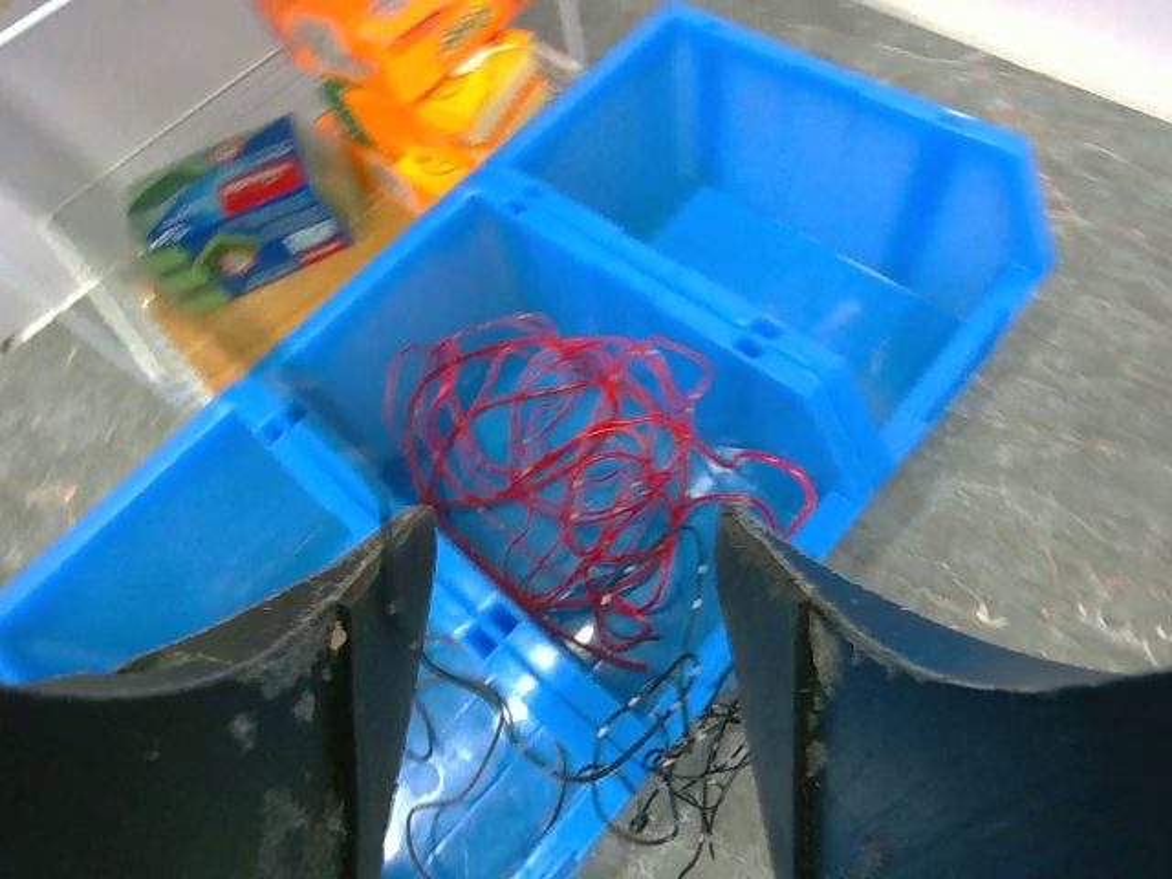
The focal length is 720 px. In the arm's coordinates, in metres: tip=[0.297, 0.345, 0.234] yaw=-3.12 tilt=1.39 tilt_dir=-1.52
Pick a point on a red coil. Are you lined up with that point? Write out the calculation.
Red coil: pixel (596, 412)
Going straight down, the gripper lands at: (649, 699)
Error right in the image ≈ -0.021 m
Error up in the image ≈ 0.154 m
Image right, in the arm's axes = (cos(yaw), sin(yaw)) = (cos(-3.12), sin(-3.12)) = (-1.000, -0.022)
Image up, in the arm's axes = (-sin(yaw), cos(yaw)) = (0.022, -1.000)
Move = error right · image right + error up · image up = -0.021 · (-1.000, -0.022) + 0.154 · (0.022, -1.000) = (0.024, -0.154) m
New position = tip + move = (0.297, 0.345) + (0.024, -0.154) = (0.321, 0.191) m
Length of the move = √(0.024² + (-0.154)²) = 0.156 m
Lined up (within 0.02 m)? 0.156 ≥ 0.02, so no
